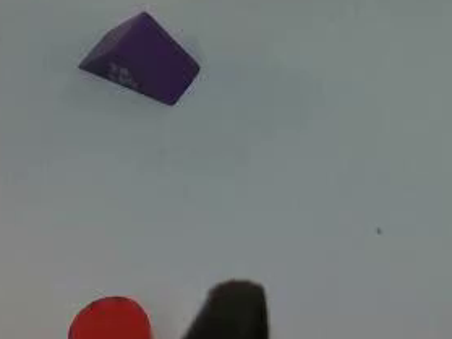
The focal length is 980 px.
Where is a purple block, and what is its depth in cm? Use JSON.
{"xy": [138, 55], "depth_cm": 48.1}
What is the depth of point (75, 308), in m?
0.42
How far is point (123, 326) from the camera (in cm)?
35.5
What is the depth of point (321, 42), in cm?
52.0
